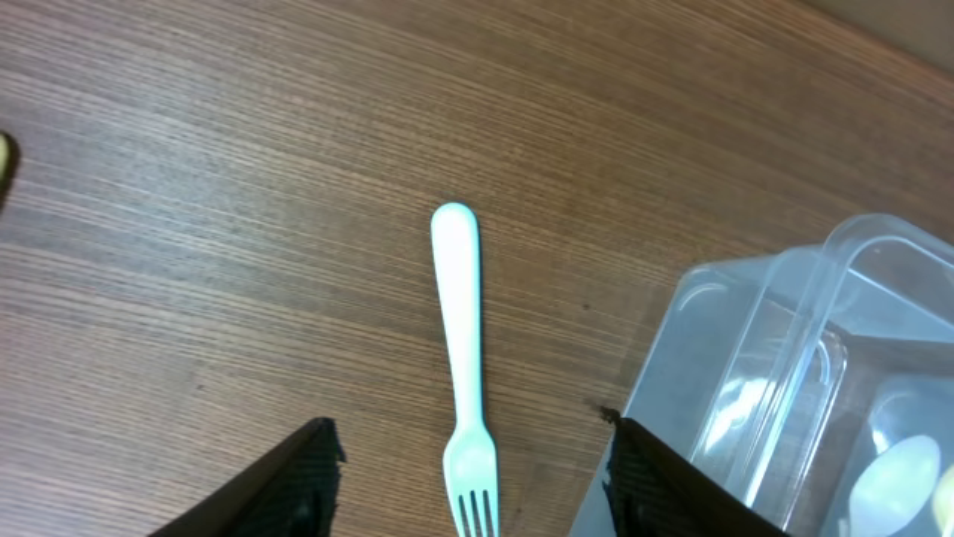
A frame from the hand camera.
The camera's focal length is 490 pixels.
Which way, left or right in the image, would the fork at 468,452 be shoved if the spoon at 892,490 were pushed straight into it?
left
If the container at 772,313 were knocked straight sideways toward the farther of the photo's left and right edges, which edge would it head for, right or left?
left
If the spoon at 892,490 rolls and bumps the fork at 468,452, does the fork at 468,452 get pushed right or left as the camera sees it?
left
